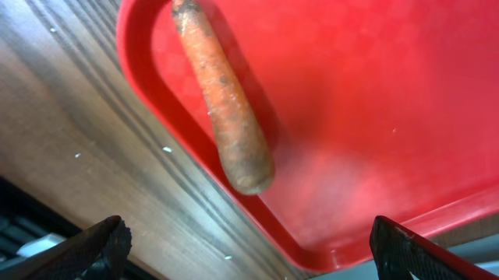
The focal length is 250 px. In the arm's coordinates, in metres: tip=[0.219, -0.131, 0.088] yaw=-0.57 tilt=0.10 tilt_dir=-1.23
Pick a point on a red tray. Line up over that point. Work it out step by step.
Red tray: pixel (368, 73)
Going straight down, the gripper lands at: (239, 139)
Error right in the picture: about 0.090 m
Error up in the picture: about 0.033 m
Picture right, in the arm's axes = (cos(yaw), sin(yaw)) = (cos(-0.57), sin(-0.57)) = (0.842, -0.540)
Picture up, in the arm's axes = (-sin(yaw), cos(yaw)) = (0.540, 0.842)
Move = error right * picture right + error up * picture up = 0.090 * (0.842, -0.540) + 0.033 * (0.540, 0.842) = (0.094, -0.021) m
New position = tip + move = (0.219, -0.131) + (0.094, -0.021) = (0.313, -0.152) m
Distance to move = sqrt(0.094^2 + (-0.021)^2) = 0.096 m
Already lined up (within 0.02 m)? 0.096 >= 0.02, so no
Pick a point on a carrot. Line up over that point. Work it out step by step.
Carrot: pixel (245, 155)
Going straight down, the gripper lands at: (239, 139)
Error right in the picture: about 0.003 m
Error up in the picture: about -0.011 m
Picture right, in the arm's axes = (cos(yaw), sin(yaw)) = (cos(-0.57), sin(-0.57)) = (0.842, -0.540)
Picture up, in the arm's axes = (-sin(yaw), cos(yaw)) = (0.540, 0.842)
Move = error right * picture right + error up * picture up = 0.003 * (0.842, -0.540) + (-0.011) * (0.540, 0.842) = (-0.003, -0.011) m
New position = tip + move = (0.219, -0.131) + (-0.003, -0.011) = (0.216, -0.142) m
Distance to move = sqrt((-0.003)^2 + (-0.011)^2) = 0.011 m
Already lined up (within 0.02 m)? 0.011 < 0.02, so yes
